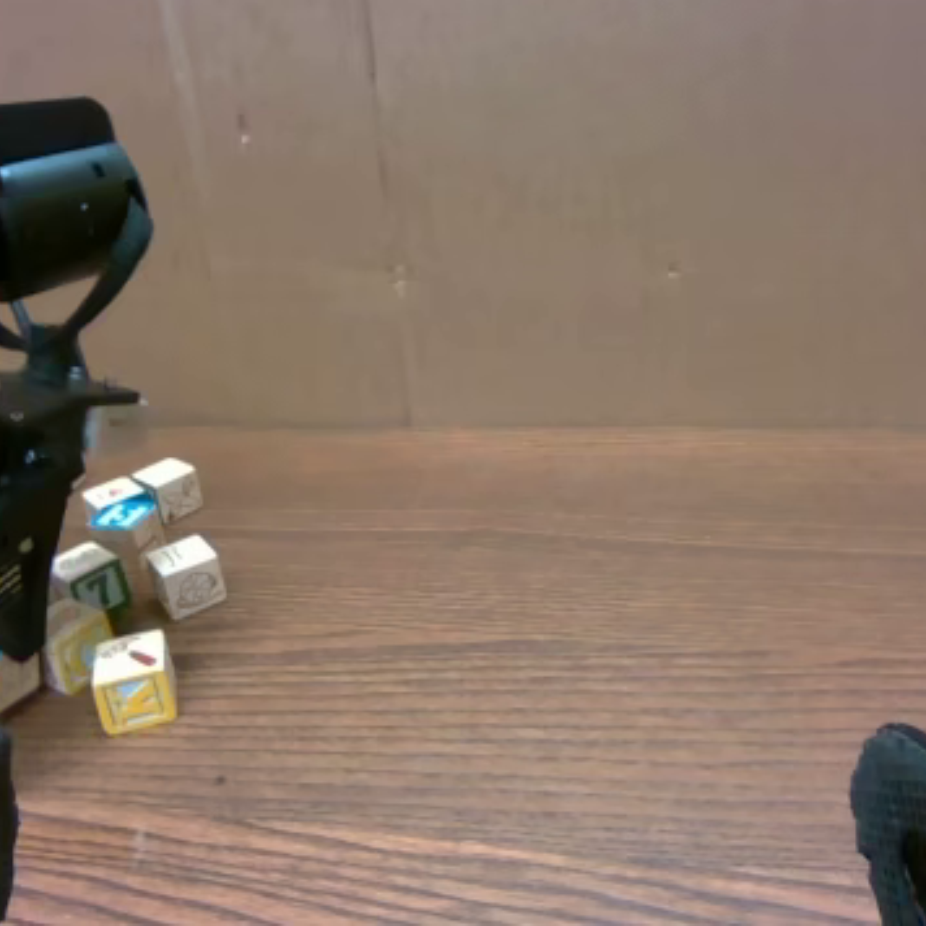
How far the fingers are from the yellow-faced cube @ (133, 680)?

30.8 centimeters

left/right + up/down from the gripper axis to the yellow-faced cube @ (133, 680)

left: 13.9 centimeters, down: 16.8 centimeters

